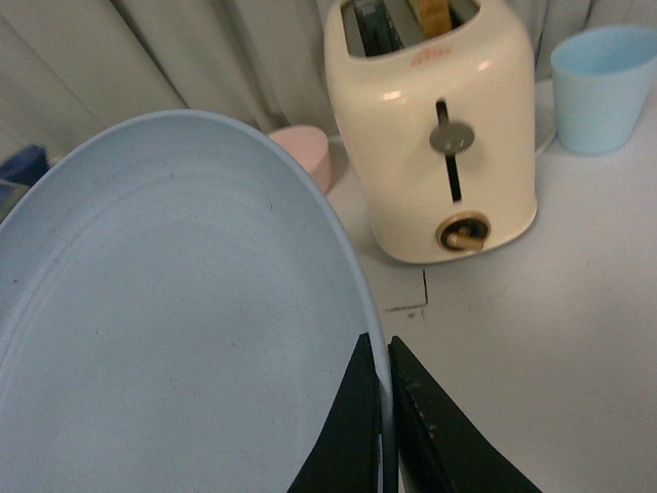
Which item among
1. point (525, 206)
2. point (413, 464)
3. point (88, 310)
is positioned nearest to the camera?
point (413, 464)

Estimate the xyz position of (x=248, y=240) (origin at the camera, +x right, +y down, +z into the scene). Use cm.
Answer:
(-2.8, -0.4, 14.1)

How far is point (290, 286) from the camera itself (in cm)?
12.8

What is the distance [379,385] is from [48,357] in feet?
0.517

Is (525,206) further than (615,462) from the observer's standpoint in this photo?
Yes

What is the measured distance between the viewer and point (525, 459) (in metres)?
0.229

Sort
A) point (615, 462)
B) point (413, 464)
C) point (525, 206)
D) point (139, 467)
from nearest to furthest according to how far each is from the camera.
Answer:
point (413, 464)
point (139, 467)
point (615, 462)
point (525, 206)

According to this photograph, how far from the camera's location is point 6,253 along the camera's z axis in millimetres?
177

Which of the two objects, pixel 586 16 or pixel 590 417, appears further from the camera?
pixel 586 16

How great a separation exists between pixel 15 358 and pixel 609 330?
330 mm

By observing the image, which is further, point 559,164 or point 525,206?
point 559,164

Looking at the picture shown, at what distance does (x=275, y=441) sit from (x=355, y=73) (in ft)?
0.739

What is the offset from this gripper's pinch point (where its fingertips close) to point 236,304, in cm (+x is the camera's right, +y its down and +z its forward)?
(-3.9, -0.5, 3.8)

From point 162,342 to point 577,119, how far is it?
1.203 ft

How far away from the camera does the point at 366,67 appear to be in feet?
0.859

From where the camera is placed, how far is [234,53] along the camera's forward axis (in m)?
0.425

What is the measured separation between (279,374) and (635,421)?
0.222 metres

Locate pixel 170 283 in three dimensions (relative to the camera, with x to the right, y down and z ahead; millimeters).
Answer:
(-60, 12, 154)

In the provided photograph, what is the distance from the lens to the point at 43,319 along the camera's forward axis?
0.178 m

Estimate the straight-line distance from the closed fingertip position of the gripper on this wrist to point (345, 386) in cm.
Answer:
2.3

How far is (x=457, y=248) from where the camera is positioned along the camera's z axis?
30.9cm

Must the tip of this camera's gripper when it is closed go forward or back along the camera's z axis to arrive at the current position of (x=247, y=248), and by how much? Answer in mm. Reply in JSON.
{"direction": "forward", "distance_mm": 41}

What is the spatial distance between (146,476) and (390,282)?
24.3 cm

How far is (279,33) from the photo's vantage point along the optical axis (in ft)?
1.320

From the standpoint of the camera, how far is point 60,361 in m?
0.168

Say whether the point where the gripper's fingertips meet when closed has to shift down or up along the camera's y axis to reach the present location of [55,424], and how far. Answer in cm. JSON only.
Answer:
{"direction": "down", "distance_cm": 4.5}

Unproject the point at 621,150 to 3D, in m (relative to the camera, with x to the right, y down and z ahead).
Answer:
(0.257, -0.089, 0.355)
